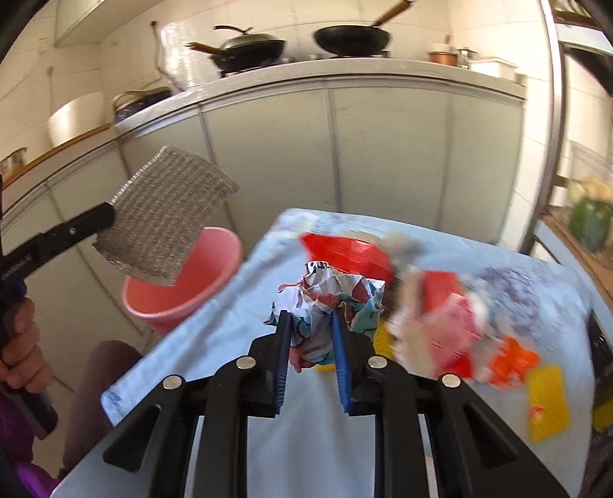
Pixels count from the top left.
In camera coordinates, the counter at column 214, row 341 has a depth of 25.0 cm.
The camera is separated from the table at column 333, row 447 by 15.0 cm.
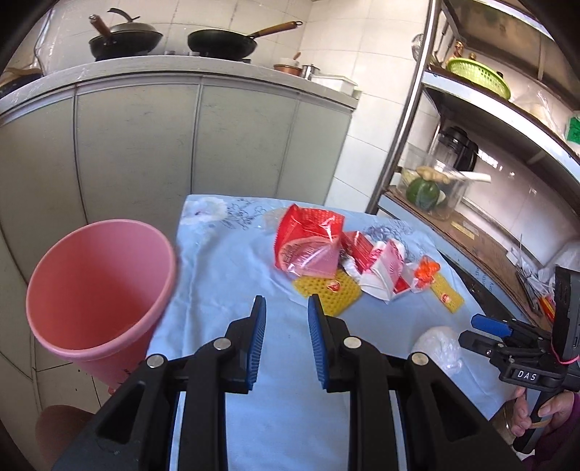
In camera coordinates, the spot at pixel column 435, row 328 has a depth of 20.2 cm.
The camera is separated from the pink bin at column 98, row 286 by 26.8 cm.
